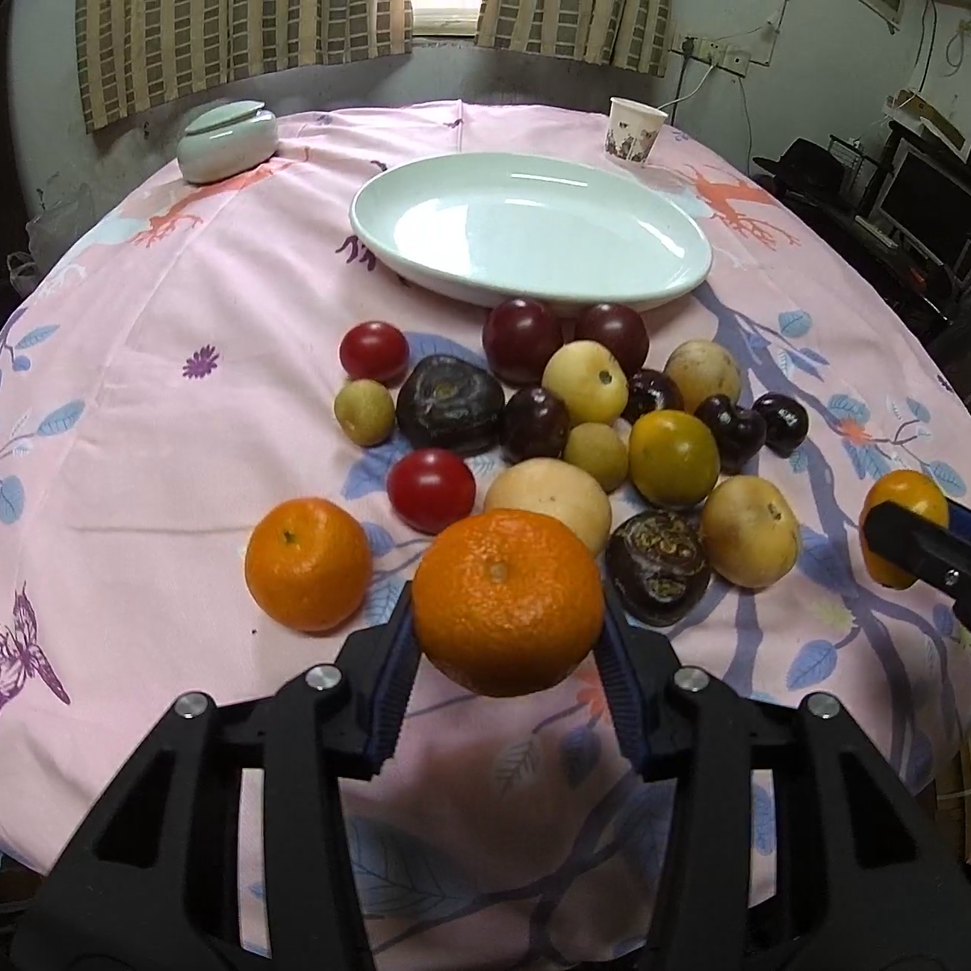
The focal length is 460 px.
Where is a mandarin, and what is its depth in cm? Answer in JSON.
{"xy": [507, 598], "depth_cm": 9.2}
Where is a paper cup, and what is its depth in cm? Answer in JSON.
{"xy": [636, 122], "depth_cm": 40.9}
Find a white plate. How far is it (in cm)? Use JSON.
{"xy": [491, 227], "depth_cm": 30.9}
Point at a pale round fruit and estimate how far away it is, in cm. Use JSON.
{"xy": [748, 520], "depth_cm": 15.3}
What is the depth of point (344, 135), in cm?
45.8
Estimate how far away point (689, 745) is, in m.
0.063
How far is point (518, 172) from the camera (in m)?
0.354
